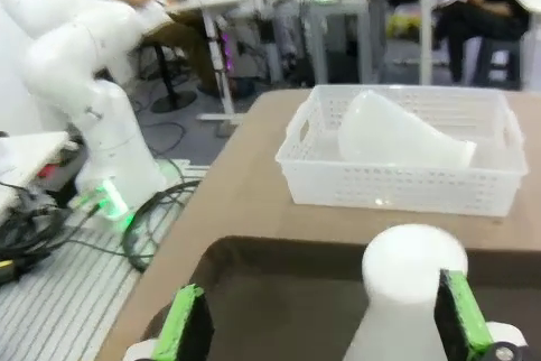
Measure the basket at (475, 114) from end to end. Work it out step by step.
Real span ~ 28.8 cm
Opposite edges: (284, 139), (525, 155)
Span in pixels = sqrt((525 - 284)**2 + (155 - 139)**2) = 242 px
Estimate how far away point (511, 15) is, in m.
2.18
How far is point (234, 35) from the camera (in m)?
3.02
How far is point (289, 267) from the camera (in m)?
0.43
